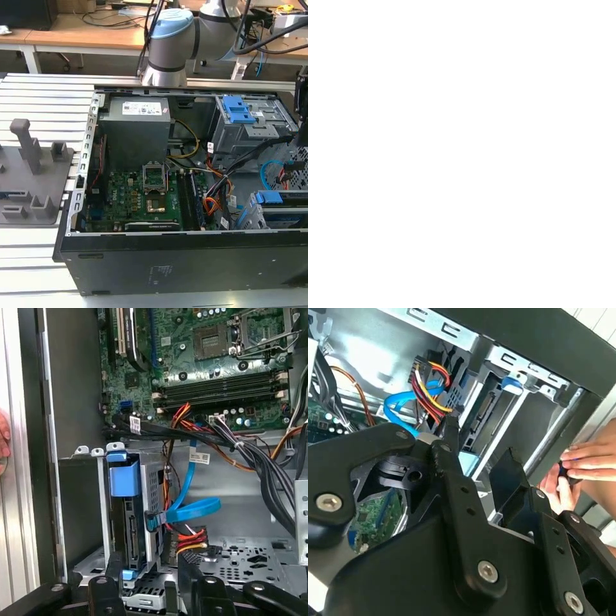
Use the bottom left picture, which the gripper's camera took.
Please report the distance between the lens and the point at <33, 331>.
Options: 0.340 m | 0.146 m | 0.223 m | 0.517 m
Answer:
0.223 m
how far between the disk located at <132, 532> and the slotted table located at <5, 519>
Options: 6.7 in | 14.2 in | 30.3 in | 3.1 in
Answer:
14.2 in
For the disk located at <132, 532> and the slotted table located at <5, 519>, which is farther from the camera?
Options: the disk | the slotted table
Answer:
the slotted table
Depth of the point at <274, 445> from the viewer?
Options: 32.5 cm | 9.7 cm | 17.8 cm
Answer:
32.5 cm
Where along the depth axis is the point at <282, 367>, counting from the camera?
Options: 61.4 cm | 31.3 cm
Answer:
31.3 cm
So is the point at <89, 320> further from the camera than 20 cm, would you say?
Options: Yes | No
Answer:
Yes
